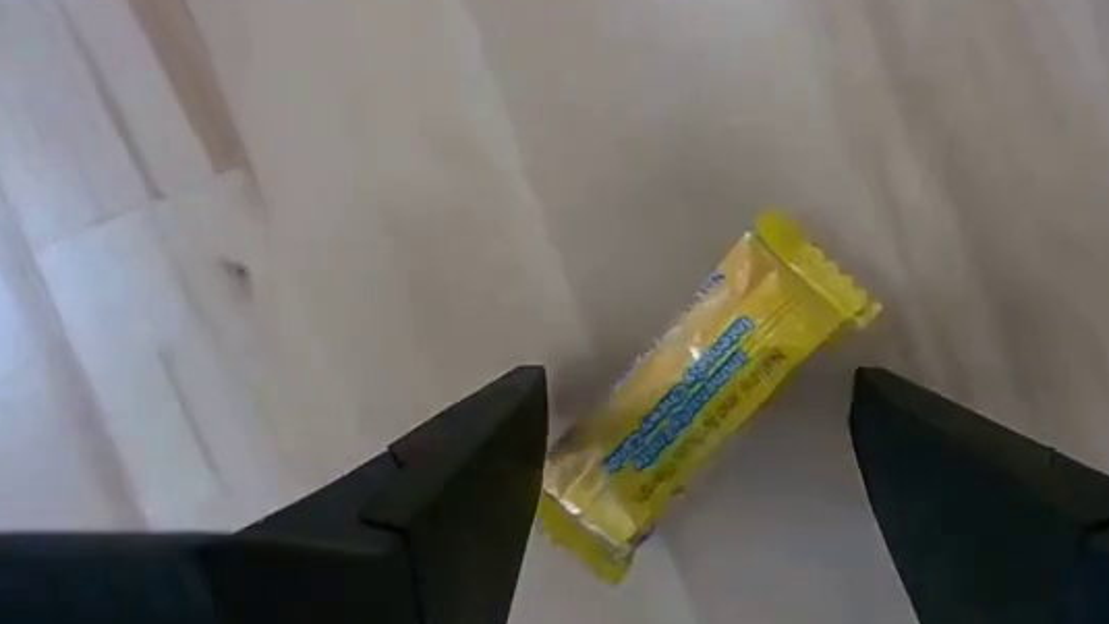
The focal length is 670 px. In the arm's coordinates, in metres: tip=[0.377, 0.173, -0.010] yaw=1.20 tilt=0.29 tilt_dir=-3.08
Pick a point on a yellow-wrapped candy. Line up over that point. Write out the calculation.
Yellow-wrapped candy: pixel (778, 297)
Going straight down, the gripper lands at: (709, 400)
Offset right in the image: about 0.010 m
Offset up in the image: about 0.018 m
Image right, in the arm's axes = (cos(yaw), sin(yaw)) = (cos(1.20), sin(1.20)) = (0.362, 0.932)
Image up, in the arm's axes = (-sin(yaw), cos(yaw)) = (-0.932, 0.362)
Move = offset right * image right + offset up * image up = 0.010 * (0.362, 0.932) + 0.018 * (-0.932, 0.362) = (-0.013, 0.016) m
New position = tip + move = (0.377, 0.173) + (-0.013, 0.016) = (0.364, 0.189) m
Length of the move = sqrt((-0.013)^2 + 0.016^2) = 0.021 m
Lined up before the move (within 0.02 m)? 0.021 >= 0.02, so no
